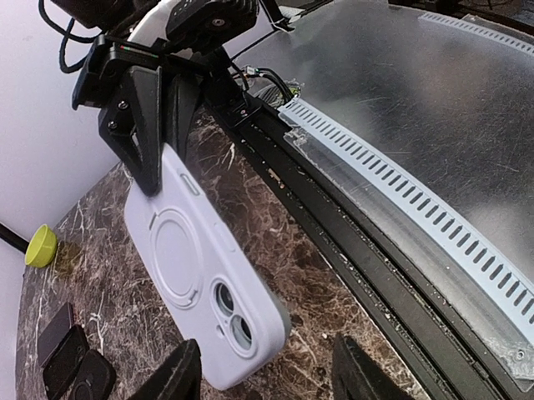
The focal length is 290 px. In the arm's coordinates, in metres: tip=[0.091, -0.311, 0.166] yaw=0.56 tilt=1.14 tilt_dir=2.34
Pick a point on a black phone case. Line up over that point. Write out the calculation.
Black phone case: at (95, 378)
Spot straight below the gripper: (283, 356)
Offset right in the picture ~ -0.322 m
Offset up in the picture ~ -0.019 m
Picture right, in the arm's axes = (cos(yaw), sin(yaw)) = (cos(0.56), sin(0.56)) = (0.847, 0.531)
Picture up, in the arm's axes = (-sin(yaw), cos(yaw)) = (-0.531, 0.847)
Move = offset right * picture right + offset up * picture up = -0.322 * (0.847, 0.531) + (-0.019) * (-0.531, 0.847) = (-0.263, -0.187) m
Goal = tip + move = (0.091, -0.311) + (-0.263, -0.187) = (-0.172, -0.498) m
Length of the move = sqrt((-0.263)**2 + (-0.187)**2) = 0.323 m
Lined up already (within 0.02 m)? 0.323 >= 0.02, so no
